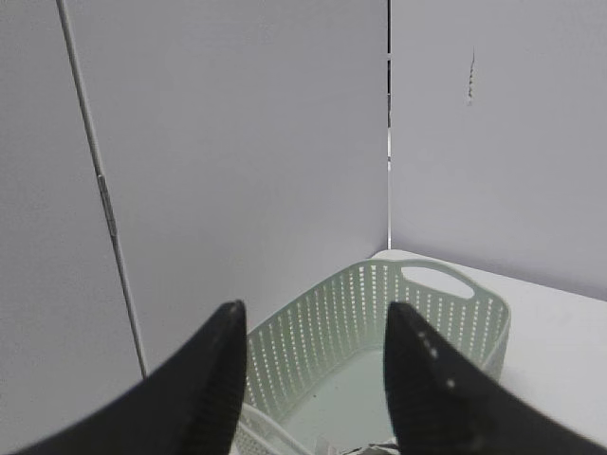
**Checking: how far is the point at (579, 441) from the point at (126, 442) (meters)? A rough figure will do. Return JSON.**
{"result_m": 0.06}

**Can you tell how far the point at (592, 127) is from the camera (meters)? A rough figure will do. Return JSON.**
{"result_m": 0.56}

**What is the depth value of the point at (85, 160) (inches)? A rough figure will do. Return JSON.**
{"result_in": 13}

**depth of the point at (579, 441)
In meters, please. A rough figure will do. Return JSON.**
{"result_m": 0.06}

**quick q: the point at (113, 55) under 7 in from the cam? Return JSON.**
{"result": false}

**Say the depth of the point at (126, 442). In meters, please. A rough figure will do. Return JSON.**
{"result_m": 0.06}

